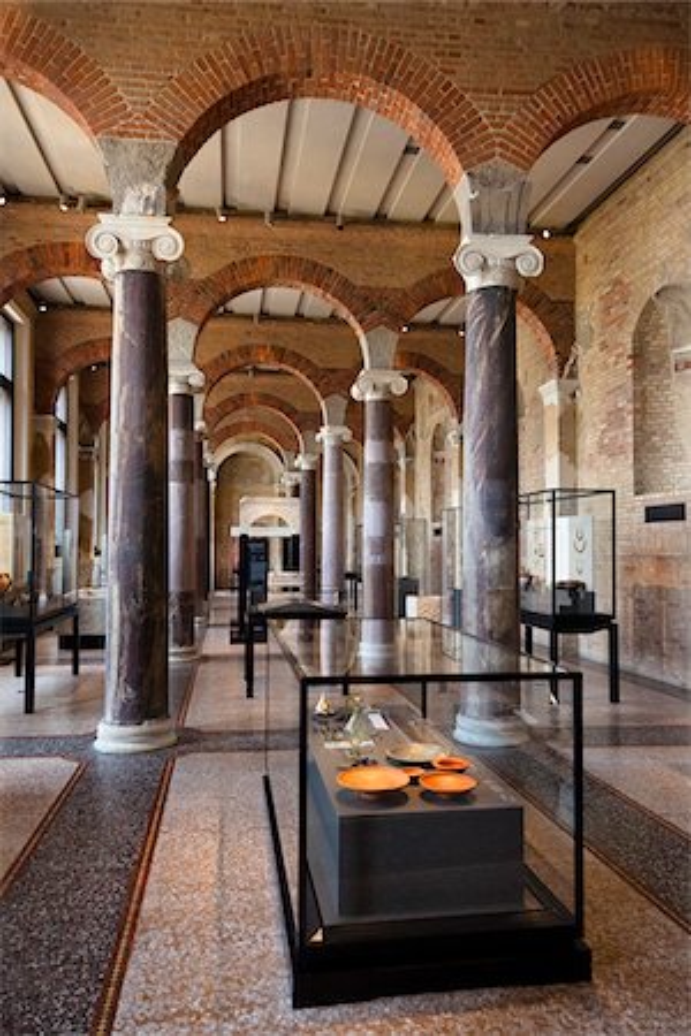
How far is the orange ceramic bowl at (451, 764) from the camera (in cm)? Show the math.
Edges: (433, 762), (470, 766)
Actual size ~ 17.4 cm
Size in the image = sqrt((470 - 433)**2 + (766 - 762)**2) = 37 px
Focal length ~ 800 px
Depth = focal length * actual size / size in the image = 800 * 17.4 / 37 = 376.2 cm
